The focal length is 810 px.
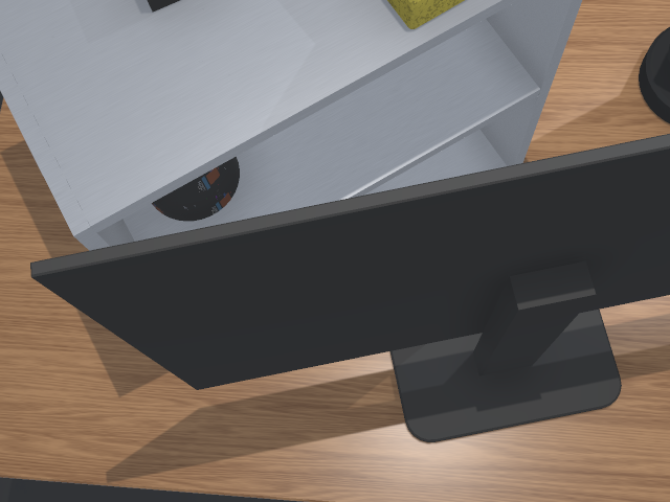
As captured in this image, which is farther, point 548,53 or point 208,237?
point 548,53

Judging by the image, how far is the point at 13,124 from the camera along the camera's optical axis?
96.0cm

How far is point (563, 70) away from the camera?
3.067 ft

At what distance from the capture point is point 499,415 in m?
0.806

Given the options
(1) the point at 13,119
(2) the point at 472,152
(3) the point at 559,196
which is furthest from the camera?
(1) the point at 13,119

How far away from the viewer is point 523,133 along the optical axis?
2.623 feet

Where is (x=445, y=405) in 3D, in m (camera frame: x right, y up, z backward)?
(0.111, -0.155, -0.813)

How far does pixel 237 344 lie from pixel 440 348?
284mm

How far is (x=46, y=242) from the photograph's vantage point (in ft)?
2.983

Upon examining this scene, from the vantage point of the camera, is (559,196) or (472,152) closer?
(559,196)

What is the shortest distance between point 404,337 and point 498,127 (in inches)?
10.85

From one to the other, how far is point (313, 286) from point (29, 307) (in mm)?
495

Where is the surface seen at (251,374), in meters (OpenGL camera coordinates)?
(-0.075, -0.112, -0.733)

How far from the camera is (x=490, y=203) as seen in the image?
43.0 centimetres

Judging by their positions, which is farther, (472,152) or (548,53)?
(472,152)

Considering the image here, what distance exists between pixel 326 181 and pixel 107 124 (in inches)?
8.83

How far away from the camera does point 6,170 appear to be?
94.1cm

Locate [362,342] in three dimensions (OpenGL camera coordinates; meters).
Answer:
(0.024, -0.078, -0.693)

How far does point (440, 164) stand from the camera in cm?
89.5

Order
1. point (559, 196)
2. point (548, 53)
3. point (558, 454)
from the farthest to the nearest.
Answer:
point (558, 454), point (548, 53), point (559, 196)

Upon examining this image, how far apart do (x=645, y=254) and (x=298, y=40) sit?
0.965 feet

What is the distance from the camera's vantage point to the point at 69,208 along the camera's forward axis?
51.0 cm

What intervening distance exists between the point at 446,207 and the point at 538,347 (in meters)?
0.345
